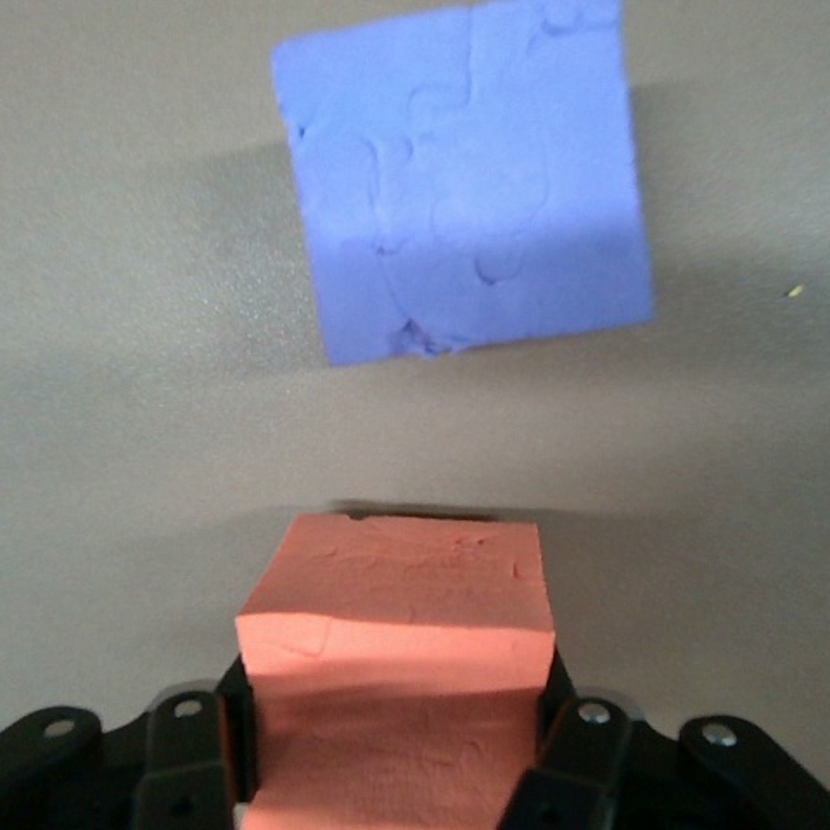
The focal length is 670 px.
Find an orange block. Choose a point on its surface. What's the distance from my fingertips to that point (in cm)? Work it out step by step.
Where the fingertips would meet: pixel (406, 675), depth: about 16.4 cm
Orange block: pixel (398, 635), depth: about 12.5 cm
Ahead = object depth - fingertip depth = 12.5 - 16.4 = -3.9 cm
Right of the fingertips: about 0.1 cm
Down from the fingertips: about -2.2 cm
Straight-line distance = sqrt(ahead^2 + right^2 + down^2) = sqrt((-3.9)^2 + 0.1^2 + (-2.2)^2) = 4.5 cm
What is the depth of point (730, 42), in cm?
16.3
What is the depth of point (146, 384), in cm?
18.7
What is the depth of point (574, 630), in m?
0.193
